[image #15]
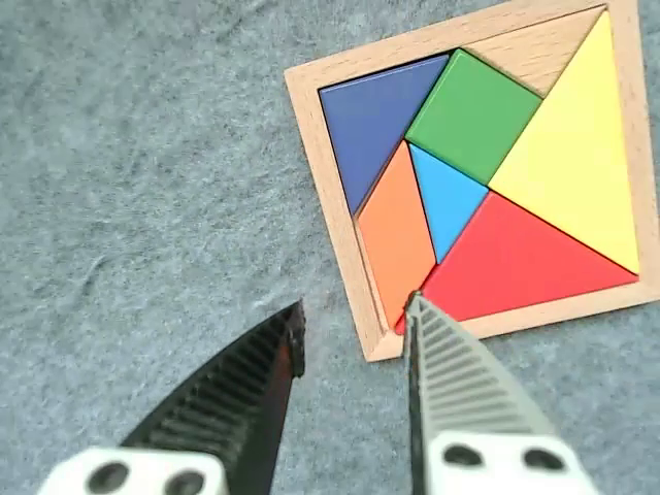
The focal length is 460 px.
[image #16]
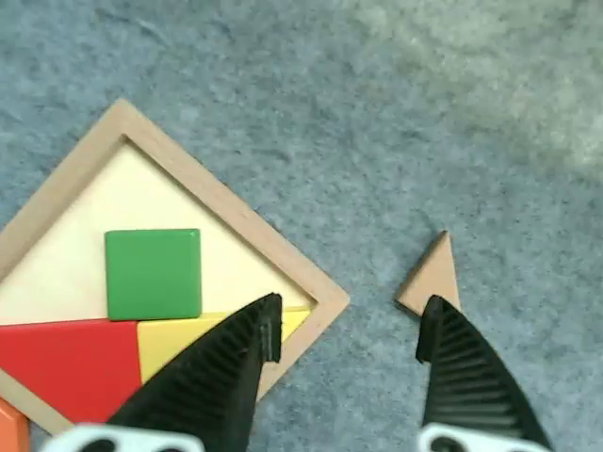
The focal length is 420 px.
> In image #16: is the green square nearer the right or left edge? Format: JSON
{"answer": "left"}
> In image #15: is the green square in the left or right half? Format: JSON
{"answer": "right"}
